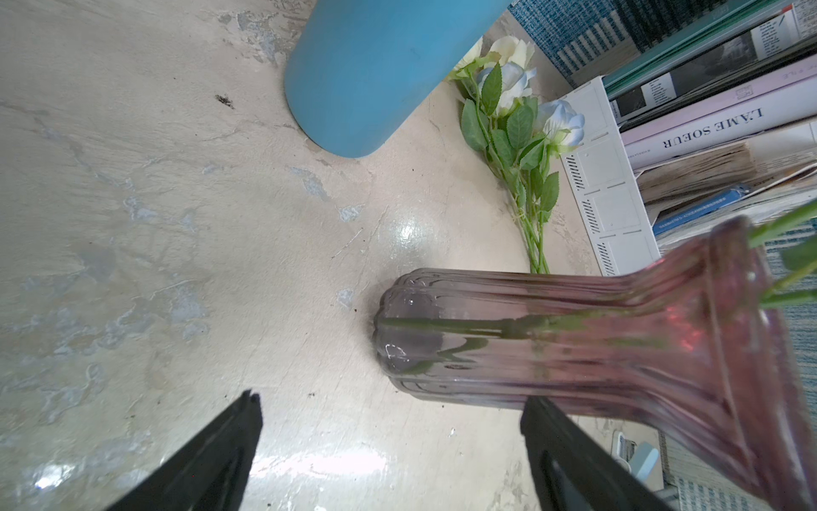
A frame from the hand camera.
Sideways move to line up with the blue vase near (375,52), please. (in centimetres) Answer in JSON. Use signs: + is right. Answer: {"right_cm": -1.1}
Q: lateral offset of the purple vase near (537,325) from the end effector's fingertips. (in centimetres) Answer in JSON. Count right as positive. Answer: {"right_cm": 7.3}
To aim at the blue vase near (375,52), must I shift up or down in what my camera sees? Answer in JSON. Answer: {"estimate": "up"}
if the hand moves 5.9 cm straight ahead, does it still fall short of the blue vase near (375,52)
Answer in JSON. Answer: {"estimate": true}
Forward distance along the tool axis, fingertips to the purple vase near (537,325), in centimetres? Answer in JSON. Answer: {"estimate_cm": 5.2}
